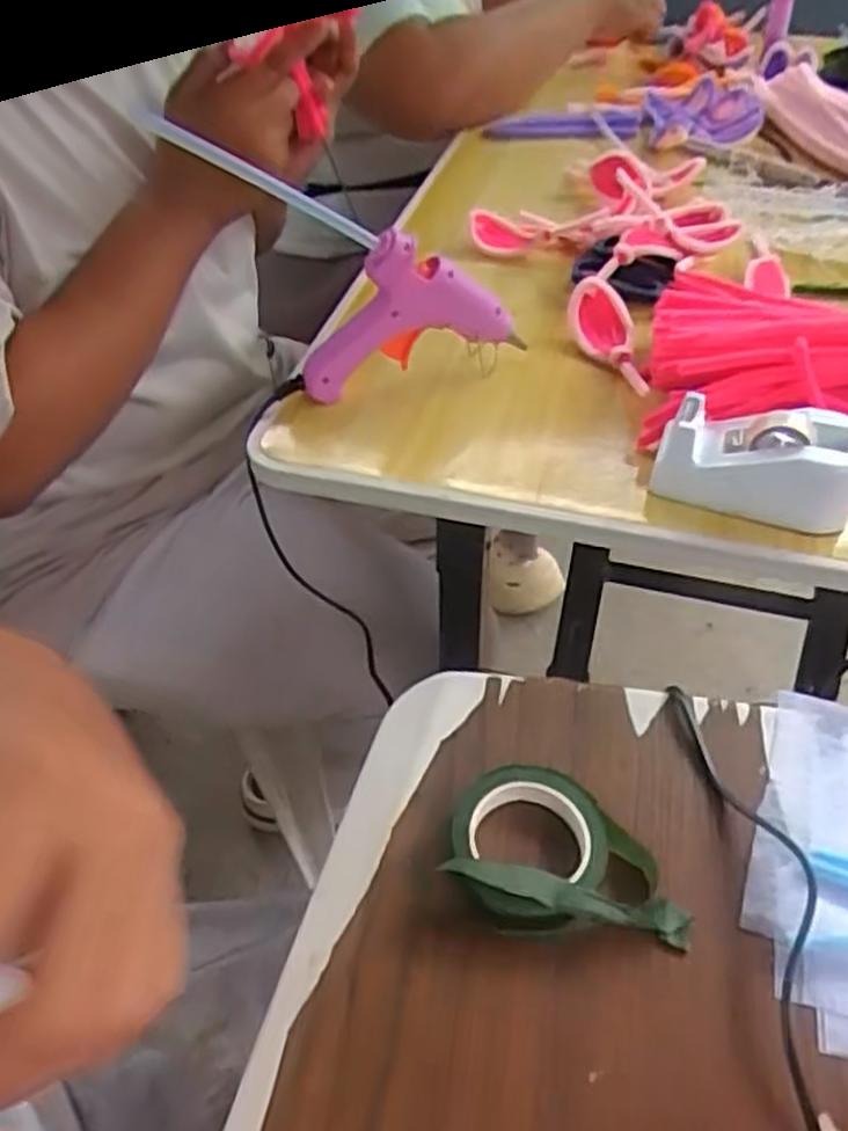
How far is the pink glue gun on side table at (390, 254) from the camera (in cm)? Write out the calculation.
Endpoints: (146, 127), (497, 299)
True span ≈ 23.2 cm
Span in pixels = √((497 - 146)² + (299 - 127)²) = 391 px
Focal length ≈ 860 px
Depth = focal length · true span / span in pixels = 860 · 23.2 / 391 = 51.0 cm
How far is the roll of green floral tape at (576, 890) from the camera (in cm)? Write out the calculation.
Endpoints: (444, 871), (672, 901)
True span ≈ 9.1 cm
Span in pixels = √((672 - 444)² + (901 - 871)²) = 230 px
Depth = focal length · true span / span in pixels = 860 · 9.1 / 230 = 34.0 cm
